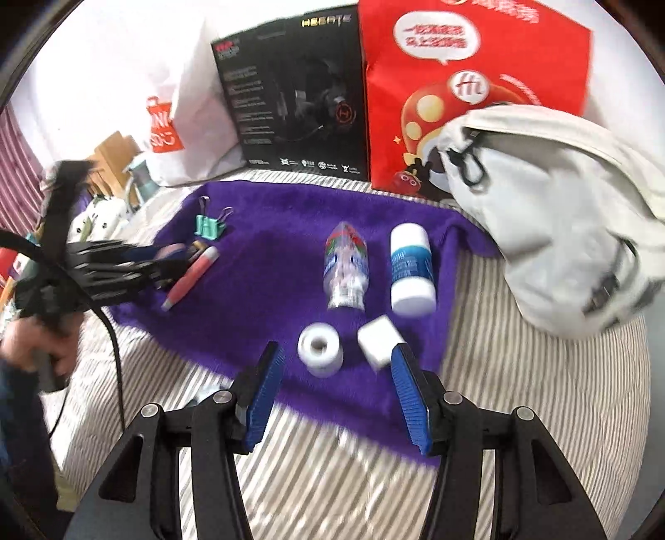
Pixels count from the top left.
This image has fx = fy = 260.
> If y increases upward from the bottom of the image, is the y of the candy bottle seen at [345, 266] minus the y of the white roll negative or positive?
Positive
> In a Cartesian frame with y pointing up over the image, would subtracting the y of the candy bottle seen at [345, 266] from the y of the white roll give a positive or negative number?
Negative
